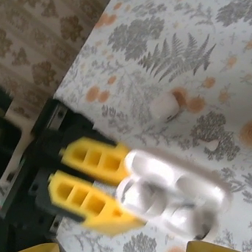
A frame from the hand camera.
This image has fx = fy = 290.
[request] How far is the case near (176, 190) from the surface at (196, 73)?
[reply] about 34.9 cm
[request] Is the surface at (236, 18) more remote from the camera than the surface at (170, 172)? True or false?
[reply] true
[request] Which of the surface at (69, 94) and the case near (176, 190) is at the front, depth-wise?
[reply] the case near (176, 190)
